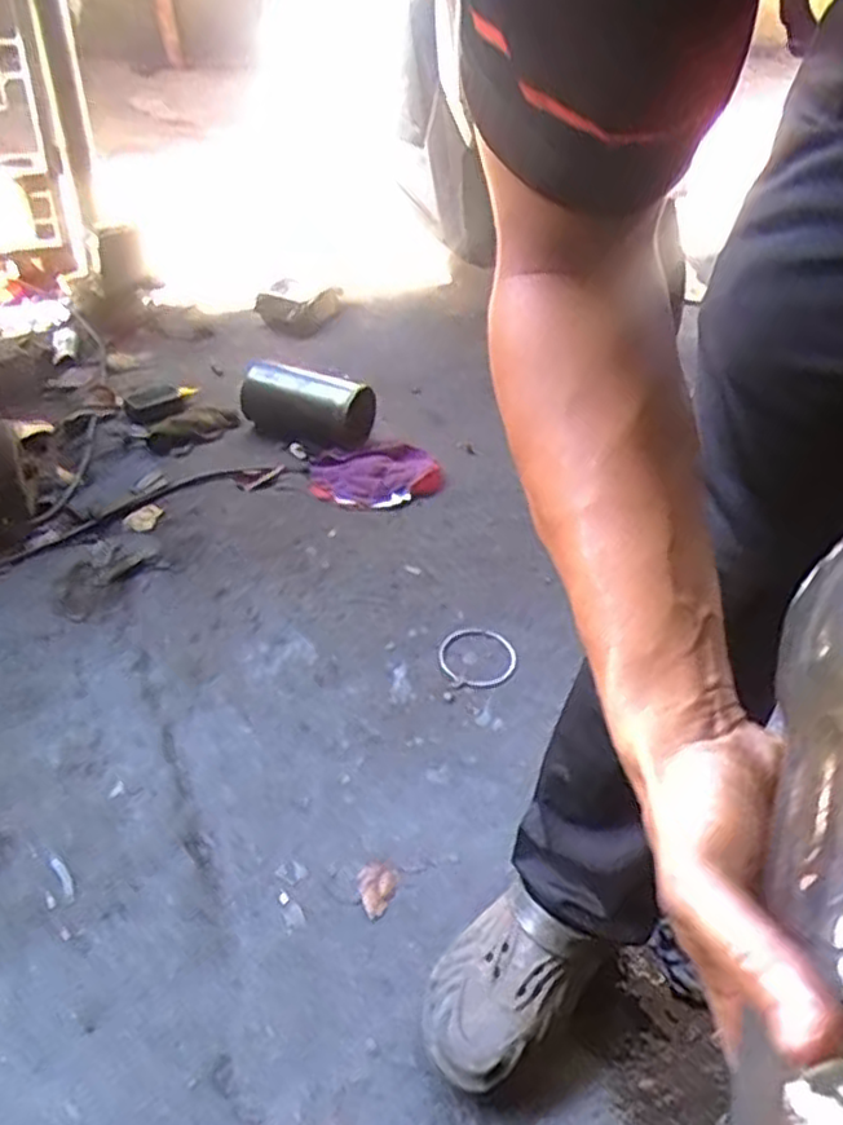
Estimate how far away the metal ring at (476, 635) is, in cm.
108.8
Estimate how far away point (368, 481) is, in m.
1.37
